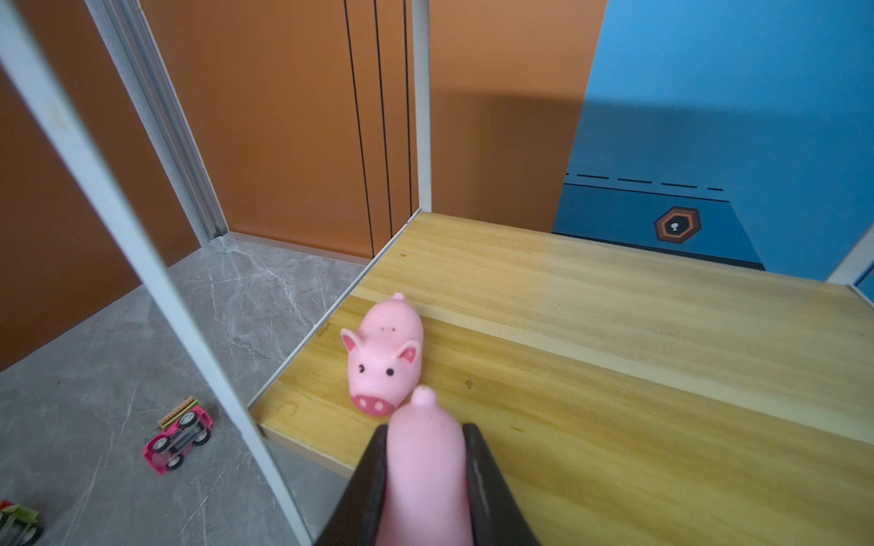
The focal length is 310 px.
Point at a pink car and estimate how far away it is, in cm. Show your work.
Pixel: (183, 429)
Edges: (161, 419), (189, 450)
Size in the image = √((189 - 161)² + (450 - 419)²) = 42 px
Physical size ≈ 3.5 cm
Distance from the camera = focal length × physical size / size in the image = 310 × 3.5 / 42 = 25.8 cm
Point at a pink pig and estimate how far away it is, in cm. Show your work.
Pixel: (383, 347)
Edges: (347, 360), (421, 349)
Size in the image = √((421 - 347)² + (360 - 349)²) = 75 px
Physical size ≈ 2.9 cm
Distance from the camera = focal length × physical size / size in the image = 310 × 2.9 / 75 = 12.0 cm
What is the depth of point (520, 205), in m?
0.41
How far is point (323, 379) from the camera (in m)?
0.14
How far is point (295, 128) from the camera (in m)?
0.46
